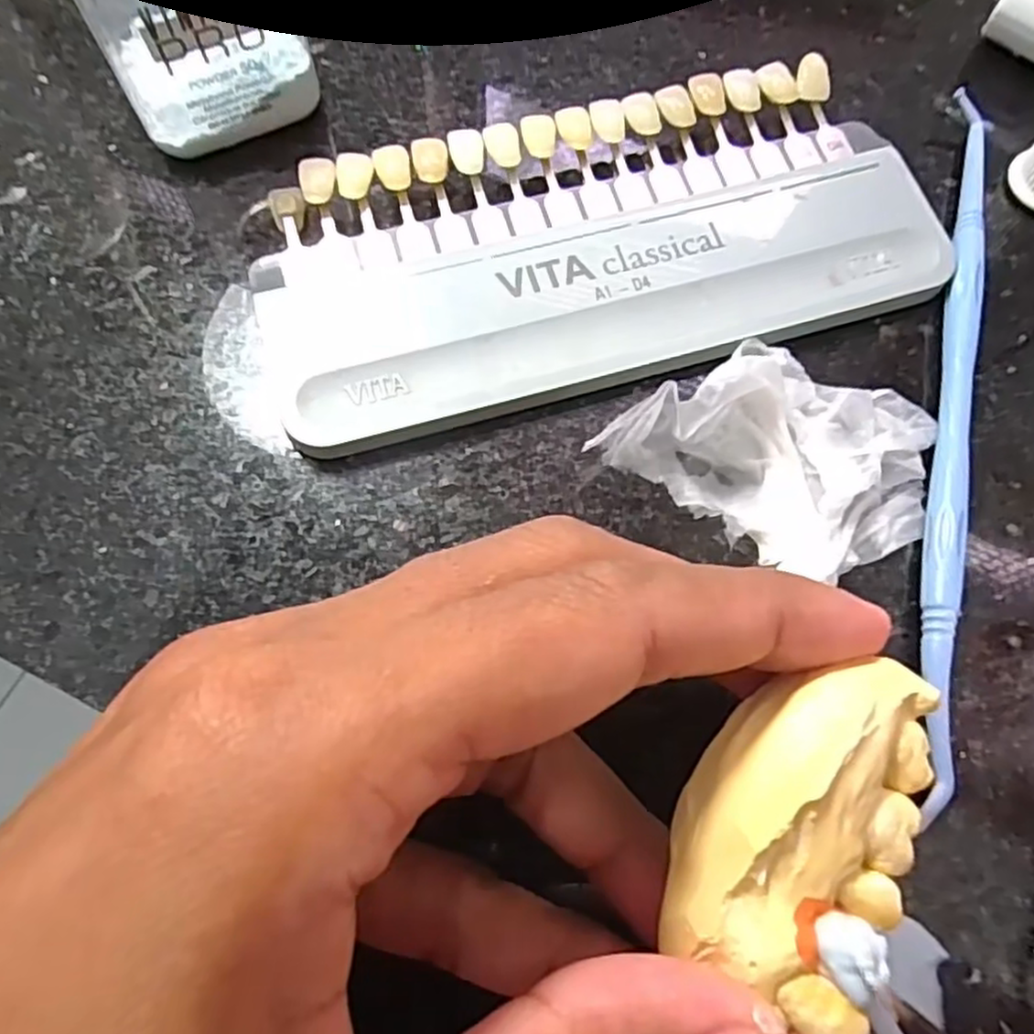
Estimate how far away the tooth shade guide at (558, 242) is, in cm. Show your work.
Edge pixels: (259, 327), (903, 166)
Physical size ≈ 14.5 cm
Size in the image = √((903 − 259)² + (327 − 166)²) = 664 px
Focal length ≈ 720 px
Distance = focal length × physical size ÷ size in the image = 720 × 14.5 ÷ 664 = 15.7 cm
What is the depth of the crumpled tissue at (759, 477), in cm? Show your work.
Edge pixels: (665, 383), (915, 541)
Physical size ≈ 5.7 cm
Size in the image = √((915 − 665)² + (541 − 383)²) = 296 px
Distance = focal length × physical size ÷ size in the image = 720 × 5.7 ÷ 296 = 13.9 cm
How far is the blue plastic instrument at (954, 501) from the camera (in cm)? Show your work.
Edge pixels: (973, 104), (926, 829)
Physical size ≈ 14.9 cm
Size in the image = √((973 − 926)² + (829 − 104)²) = 727 px
Distance = focal length × physical size ÷ size in the image = 720 × 14.9 ÷ 727 = 14.8 cm
